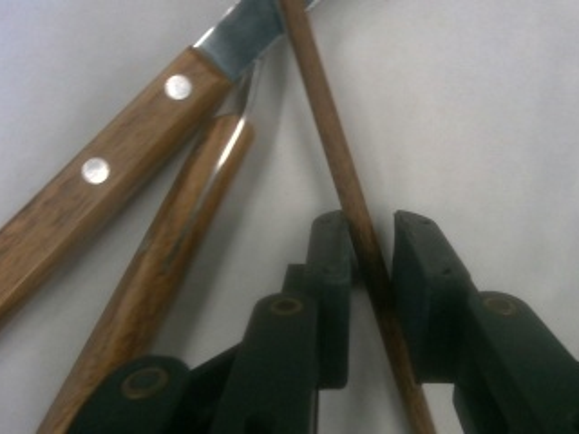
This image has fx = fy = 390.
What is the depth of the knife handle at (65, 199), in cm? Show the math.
Actual size ≈ 1.5 cm
Opposite edges: (48, 183), (95, 228)
Size in the image = √((95 − 48)² + (228 − 183)²) = 65 px
Depth = focal length × actual size ÷ size in the image = 390 × 1.5 ÷ 65 = 9.0 cm
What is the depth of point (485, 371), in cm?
5.9
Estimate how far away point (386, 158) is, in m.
0.113
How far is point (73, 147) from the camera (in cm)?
10.4
